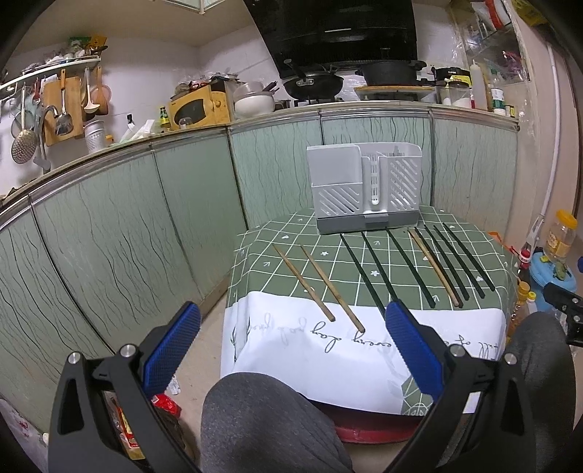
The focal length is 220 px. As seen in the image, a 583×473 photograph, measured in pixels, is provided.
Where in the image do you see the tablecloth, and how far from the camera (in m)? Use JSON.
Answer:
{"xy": [291, 357], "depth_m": 0.248}

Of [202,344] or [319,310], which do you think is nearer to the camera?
[319,310]

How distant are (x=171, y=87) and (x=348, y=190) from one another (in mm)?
1518

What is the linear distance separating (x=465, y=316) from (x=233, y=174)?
107.4cm

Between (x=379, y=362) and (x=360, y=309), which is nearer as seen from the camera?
(x=379, y=362)

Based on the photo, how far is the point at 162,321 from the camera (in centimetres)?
67.6

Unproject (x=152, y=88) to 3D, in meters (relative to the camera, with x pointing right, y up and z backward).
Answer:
(-0.904, 0.992, -0.977)

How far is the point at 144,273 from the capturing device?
614 millimetres

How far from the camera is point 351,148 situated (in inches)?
16.14

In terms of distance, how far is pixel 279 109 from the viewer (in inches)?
41.38

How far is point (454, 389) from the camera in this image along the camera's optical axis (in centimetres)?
4.3

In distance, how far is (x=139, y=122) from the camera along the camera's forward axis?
969mm

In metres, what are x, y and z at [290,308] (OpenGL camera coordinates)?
(-0.002, -0.093, -0.304)

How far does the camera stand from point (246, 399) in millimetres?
172

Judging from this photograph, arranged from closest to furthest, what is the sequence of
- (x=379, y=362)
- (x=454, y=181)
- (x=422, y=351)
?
1. (x=422, y=351)
2. (x=379, y=362)
3. (x=454, y=181)

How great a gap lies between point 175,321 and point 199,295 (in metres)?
0.878

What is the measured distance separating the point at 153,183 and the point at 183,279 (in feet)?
1.236

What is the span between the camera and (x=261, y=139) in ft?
3.039
